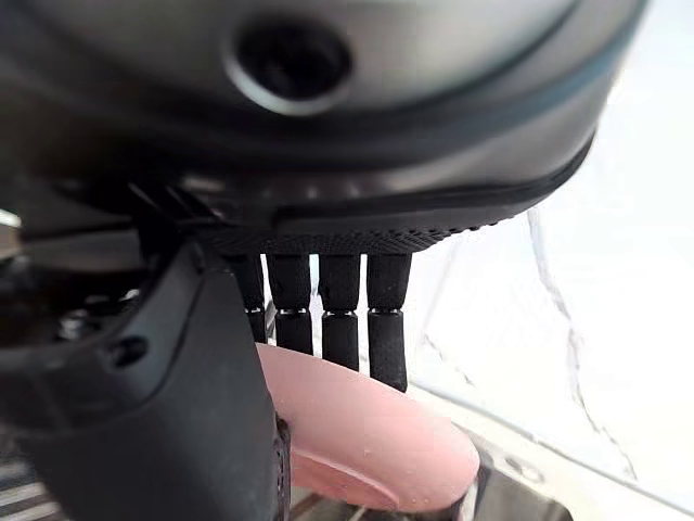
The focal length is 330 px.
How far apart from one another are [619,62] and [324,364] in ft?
0.305

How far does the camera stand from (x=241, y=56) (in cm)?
4.2

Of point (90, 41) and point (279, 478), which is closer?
point (90, 41)

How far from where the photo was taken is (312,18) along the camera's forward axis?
0.040 m

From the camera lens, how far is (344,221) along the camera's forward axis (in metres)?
0.065

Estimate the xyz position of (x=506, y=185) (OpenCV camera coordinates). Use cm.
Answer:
(3.1, -1.7, 6.3)

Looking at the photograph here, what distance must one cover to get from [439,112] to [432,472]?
0.316ft

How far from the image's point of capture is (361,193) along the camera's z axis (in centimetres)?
6.1

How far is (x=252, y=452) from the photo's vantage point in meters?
0.063

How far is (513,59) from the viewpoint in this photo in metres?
0.045

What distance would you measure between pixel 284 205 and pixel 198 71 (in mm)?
24

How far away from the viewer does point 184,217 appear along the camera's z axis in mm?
59

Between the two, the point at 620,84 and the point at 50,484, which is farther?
the point at 620,84

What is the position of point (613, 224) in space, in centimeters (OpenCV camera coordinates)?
(30.5, -5.7, 37.5)

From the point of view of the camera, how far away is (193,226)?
60 millimetres

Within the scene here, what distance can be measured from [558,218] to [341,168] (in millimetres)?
440
